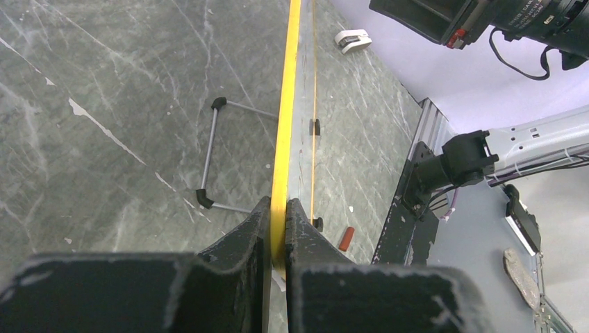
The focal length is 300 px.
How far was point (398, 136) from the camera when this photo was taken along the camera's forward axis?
0.655 metres

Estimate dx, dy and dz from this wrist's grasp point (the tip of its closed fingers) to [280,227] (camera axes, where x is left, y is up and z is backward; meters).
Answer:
(-0.001, -0.005, 0.037)

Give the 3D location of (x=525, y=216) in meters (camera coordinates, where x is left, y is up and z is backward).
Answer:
(-0.665, -0.137, -0.849)

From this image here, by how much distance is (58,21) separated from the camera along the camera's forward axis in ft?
1.076

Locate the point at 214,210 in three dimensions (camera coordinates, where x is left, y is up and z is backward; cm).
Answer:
(9.3, -5.0, -35.3)

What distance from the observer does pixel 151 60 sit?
1.231 ft

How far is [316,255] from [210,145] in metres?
0.324

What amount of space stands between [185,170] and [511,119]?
31.15 inches

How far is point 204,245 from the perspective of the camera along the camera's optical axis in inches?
13.05

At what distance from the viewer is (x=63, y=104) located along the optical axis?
301 mm

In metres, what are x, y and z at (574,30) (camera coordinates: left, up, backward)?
(-0.235, 0.115, -0.249)

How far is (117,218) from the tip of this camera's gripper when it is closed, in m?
0.222

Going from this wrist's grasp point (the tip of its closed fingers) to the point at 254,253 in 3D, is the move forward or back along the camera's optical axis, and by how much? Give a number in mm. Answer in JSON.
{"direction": "back", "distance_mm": 68}

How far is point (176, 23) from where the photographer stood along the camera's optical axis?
0.419 m

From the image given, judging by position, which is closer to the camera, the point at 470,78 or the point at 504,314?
the point at 504,314

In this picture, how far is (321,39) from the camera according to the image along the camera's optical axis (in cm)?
62.0

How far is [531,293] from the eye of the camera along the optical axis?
2.353 ft

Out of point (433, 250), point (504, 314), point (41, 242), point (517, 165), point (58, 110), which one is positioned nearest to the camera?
point (41, 242)

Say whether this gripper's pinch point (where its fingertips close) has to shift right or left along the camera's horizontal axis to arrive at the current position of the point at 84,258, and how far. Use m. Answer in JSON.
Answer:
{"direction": "left", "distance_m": 0.018}

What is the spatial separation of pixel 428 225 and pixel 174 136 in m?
0.494

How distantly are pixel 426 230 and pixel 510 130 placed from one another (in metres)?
0.229

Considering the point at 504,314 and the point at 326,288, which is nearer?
the point at 326,288

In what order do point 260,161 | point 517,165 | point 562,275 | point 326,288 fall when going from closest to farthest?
point 326,288 < point 260,161 < point 517,165 < point 562,275

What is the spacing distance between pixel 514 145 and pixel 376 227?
0.260 m

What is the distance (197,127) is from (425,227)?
461mm

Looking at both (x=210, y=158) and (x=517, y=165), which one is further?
(x=517, y=165)

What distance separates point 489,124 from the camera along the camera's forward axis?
779mm
